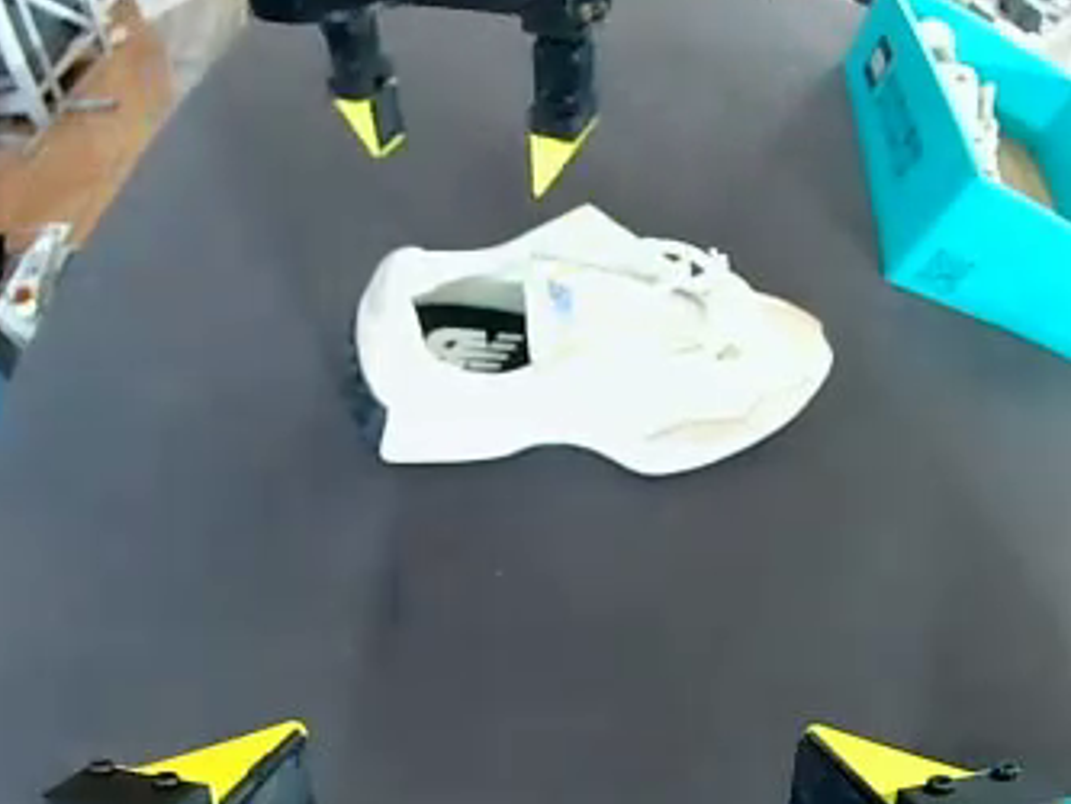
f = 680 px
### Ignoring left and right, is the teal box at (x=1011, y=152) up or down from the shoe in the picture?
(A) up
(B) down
A

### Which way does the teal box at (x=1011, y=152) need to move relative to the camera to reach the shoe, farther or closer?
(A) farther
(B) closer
B

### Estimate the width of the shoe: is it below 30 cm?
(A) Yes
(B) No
A

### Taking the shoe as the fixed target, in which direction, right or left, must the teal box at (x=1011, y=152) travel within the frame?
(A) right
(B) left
B

